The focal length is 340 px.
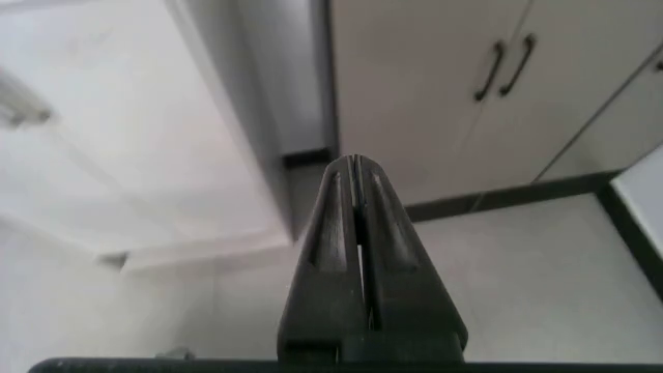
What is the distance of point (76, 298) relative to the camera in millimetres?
1040

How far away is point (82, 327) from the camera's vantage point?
3.319ft

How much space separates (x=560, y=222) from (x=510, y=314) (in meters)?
0.378

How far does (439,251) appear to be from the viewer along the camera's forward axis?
1.105m

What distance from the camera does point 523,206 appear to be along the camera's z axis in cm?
116.8

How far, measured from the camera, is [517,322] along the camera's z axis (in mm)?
1024

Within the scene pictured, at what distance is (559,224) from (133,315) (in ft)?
4.631

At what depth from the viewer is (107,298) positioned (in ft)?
3.409

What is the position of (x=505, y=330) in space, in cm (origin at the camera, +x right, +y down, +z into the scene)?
(53.8, 44.5, 101.9)

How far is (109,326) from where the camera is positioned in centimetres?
101.2

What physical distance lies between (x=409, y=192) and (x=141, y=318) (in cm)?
88.6

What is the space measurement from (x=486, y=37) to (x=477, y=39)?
17mm

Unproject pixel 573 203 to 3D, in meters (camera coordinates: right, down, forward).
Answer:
(0.860, 0.070, 1.174)

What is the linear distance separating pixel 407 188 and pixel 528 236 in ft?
1.710

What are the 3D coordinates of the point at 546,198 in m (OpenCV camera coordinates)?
(0.769, 0.052, 1.183)

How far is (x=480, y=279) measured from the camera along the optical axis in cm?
107.3

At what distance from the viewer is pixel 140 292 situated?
1045mm
